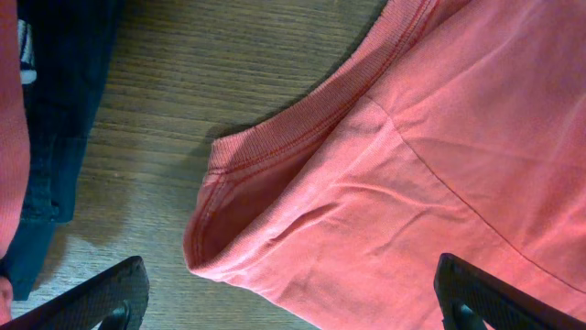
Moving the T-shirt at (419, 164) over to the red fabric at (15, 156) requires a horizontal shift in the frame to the left.
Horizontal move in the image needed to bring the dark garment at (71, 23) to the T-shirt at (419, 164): right.
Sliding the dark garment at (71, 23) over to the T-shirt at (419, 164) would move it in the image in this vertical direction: down.
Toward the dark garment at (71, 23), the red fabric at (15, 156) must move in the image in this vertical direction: up.
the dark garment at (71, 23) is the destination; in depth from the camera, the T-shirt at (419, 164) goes closer
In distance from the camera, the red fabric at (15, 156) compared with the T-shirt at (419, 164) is closer.
